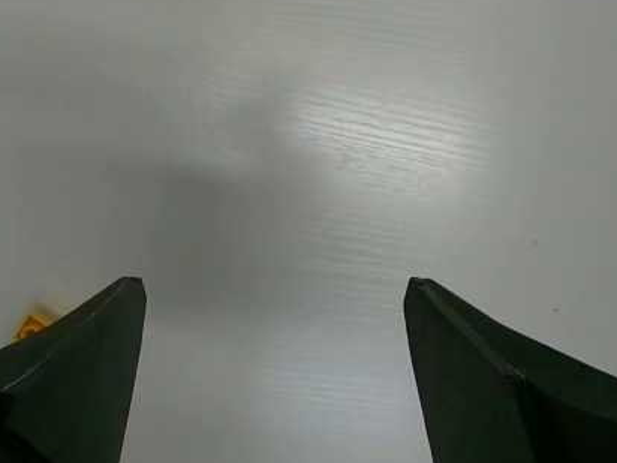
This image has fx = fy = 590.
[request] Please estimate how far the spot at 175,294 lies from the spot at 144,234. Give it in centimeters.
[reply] The spot at 175,294 and the spot at 144,234 sit about 3.6 centimeters from each other.
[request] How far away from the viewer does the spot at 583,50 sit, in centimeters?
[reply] Relative to the camera, the spot at 583,50 sits at a depth of 30.8 centimeters.
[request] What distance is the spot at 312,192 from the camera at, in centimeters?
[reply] The spot at 312,192 has a depth from the camera of 31.1 centimeters.
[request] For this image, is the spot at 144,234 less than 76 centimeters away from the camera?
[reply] yep
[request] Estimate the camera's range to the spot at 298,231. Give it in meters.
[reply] The distance between the lens and the spot at 298,231 is 0.314 meters.
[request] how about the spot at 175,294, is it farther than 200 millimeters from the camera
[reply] yep
